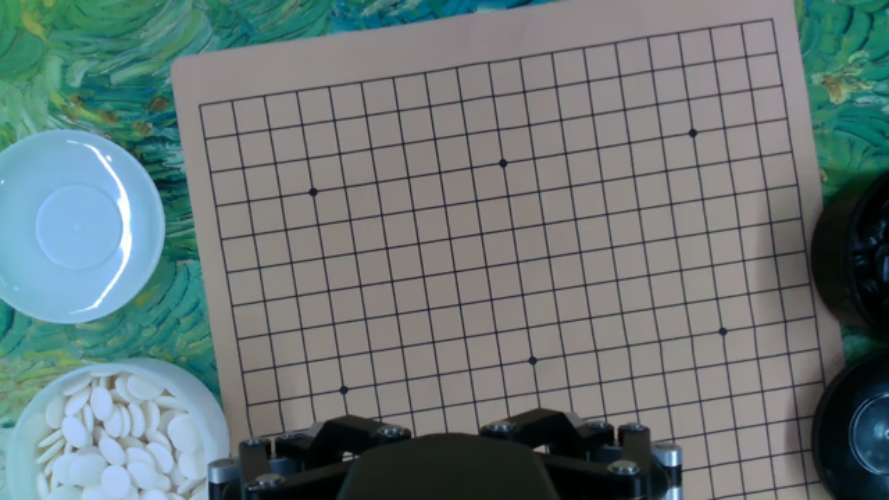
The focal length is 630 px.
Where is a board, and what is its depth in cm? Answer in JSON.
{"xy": [504, 189], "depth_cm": 44.6}
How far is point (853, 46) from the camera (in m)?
0.447
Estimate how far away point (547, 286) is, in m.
0.448
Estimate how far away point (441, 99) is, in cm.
44.3
